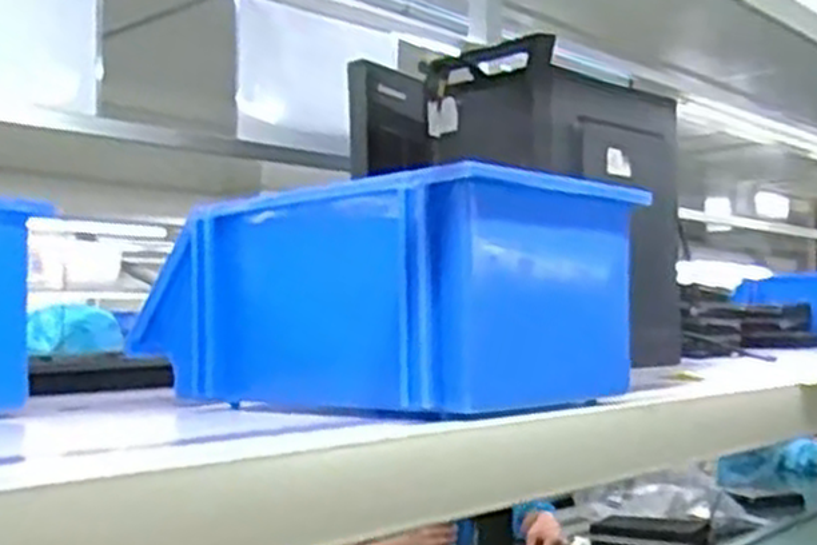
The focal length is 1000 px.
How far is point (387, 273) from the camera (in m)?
0.657
